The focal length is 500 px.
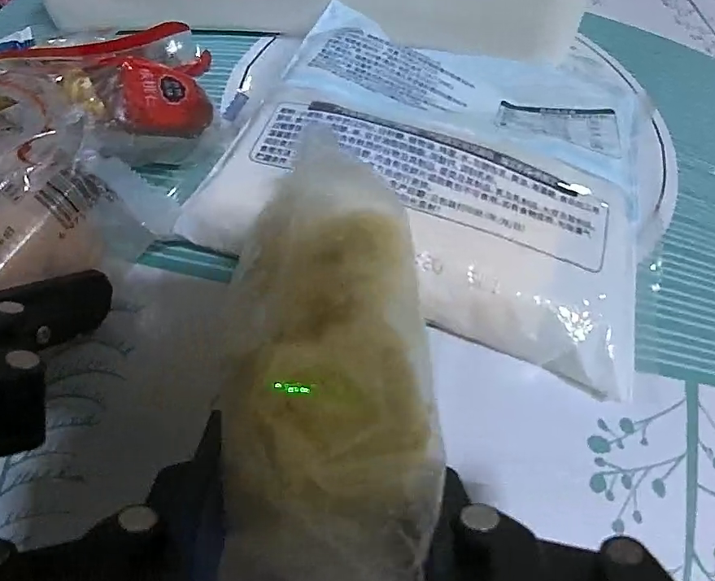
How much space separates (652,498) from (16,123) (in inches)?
9.37

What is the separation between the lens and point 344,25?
0.610 ft

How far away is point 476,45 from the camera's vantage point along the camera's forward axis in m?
0.20

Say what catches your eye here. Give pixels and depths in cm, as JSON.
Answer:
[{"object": "big white bag", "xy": [433, 173], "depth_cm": 13.7}]

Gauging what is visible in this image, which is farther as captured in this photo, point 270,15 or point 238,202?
point 270,15

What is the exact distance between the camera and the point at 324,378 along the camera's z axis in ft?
0.29

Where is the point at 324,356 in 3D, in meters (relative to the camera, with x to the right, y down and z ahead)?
(-0.006, 0.012, 0.090)

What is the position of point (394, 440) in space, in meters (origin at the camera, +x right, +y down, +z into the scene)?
(0.007, 0.026, 0.086)

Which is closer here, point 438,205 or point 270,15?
point 438,205

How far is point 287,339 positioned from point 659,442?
11.7 centimetres

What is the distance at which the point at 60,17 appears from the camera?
22.4 centimetres

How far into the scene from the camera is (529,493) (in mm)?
121

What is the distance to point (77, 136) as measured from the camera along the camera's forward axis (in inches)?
4.89

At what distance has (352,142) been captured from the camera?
5.53 inches

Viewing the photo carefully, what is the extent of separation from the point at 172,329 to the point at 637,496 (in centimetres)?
14.9

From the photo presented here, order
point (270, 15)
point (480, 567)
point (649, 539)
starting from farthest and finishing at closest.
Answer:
point (270, 15) → point (649, 539) → point (480, 567)

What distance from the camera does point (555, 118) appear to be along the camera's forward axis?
15.8 cm
